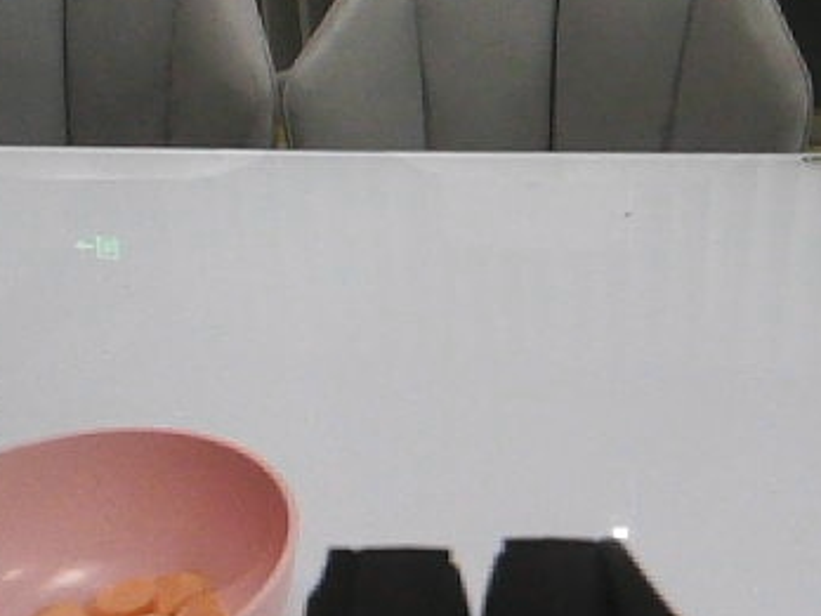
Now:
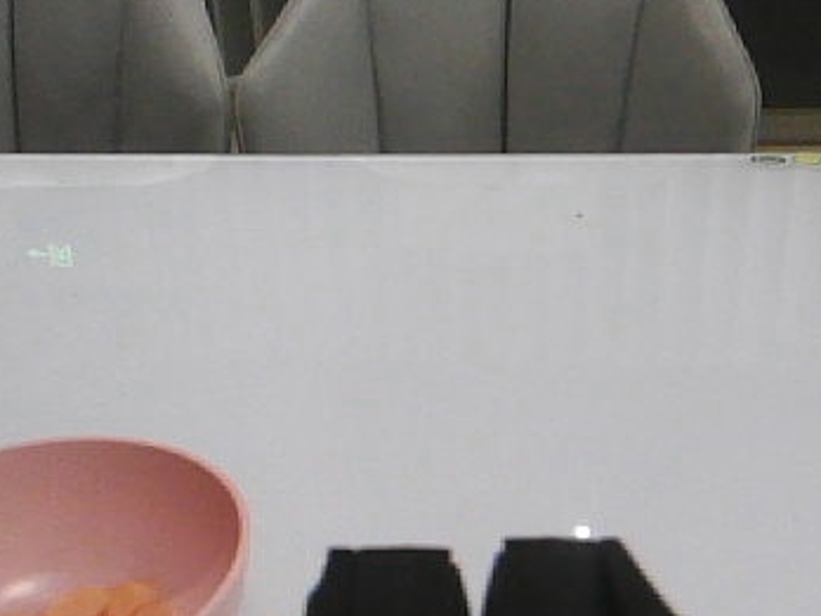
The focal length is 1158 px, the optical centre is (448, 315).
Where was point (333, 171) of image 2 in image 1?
[380, 167]
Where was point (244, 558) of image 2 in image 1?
[292, 550]
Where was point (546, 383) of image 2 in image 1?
[593, 382]
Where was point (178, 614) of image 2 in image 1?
[224, 606]
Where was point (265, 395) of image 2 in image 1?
[311, 389]
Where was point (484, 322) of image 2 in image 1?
[531, 320]
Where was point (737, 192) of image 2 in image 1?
[788, 192]
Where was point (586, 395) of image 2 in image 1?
[633, 395]
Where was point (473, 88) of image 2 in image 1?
[520, 85]
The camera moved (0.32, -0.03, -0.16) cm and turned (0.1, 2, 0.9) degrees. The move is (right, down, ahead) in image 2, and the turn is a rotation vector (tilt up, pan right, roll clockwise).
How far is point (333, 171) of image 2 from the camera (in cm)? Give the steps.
Match in image 1: (380, 167)
Lens distortion: small
Corrected for the turn = (380, 167) rotated by (-0.1, -2, -0.9) degrees = (337, 170)
Disparity in x = 337 - 333 = 4 px, too small to triangulate
Depth by eye ≈ 85.3 cm
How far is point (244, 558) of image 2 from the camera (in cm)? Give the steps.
Match in image 1: (292, 550)
Lens distortion: small
Corrected for the turn = (292, 550) rotated by (-0.1, -2, -0.9) degrees = (254, 556)
Disparity in x = 254 - 244 = 10 px
Pixels from centre = 254 - 448 = -194 px
Depth = (focal length · move right - pixels from centre · move ahead) / disparity = (1158 · 0.32 - (-194) · (-0.16)) / 10 = (370.56 - 31.04) / 10 = 339.52 / 10 = 34.0 cm
